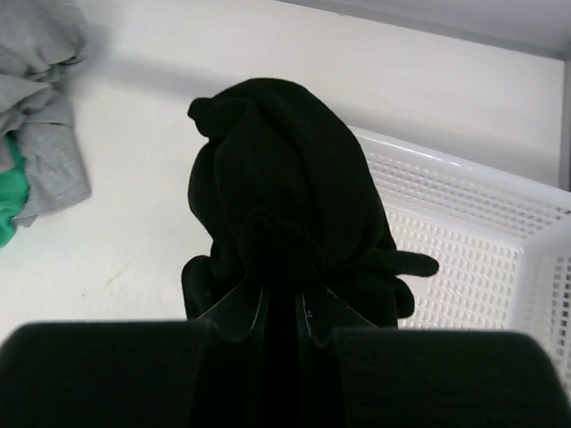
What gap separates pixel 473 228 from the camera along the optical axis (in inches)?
17.81

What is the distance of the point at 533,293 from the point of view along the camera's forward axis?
422mm

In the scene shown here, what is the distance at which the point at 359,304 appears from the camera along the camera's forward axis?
11.0 centimetres

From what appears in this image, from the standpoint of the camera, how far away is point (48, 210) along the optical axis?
0.46 meters

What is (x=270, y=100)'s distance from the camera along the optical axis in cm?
13.5

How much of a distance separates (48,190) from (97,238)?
90mm

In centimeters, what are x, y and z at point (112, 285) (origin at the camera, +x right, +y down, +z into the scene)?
(-22.3, 8.6, 44.5)

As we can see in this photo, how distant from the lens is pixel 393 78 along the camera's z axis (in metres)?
0.52

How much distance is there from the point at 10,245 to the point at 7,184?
84 mm

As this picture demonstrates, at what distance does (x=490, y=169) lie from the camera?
1.225ft

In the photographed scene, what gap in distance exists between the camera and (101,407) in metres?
0.03

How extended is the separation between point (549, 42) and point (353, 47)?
299mm

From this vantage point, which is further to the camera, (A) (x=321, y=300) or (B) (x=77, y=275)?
(B) (x=77, y=275)

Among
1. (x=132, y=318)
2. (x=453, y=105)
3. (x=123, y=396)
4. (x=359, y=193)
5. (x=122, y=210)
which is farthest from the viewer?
(x=453, y=105)

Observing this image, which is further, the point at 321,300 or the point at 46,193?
the point at 46,193

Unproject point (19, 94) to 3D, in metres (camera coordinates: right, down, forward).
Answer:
(-0.306, -0.143, 0.394)

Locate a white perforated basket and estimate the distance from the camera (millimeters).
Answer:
(464,232), 456 millimeters

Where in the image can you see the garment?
(285, 178)

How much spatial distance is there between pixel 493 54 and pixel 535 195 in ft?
0.91
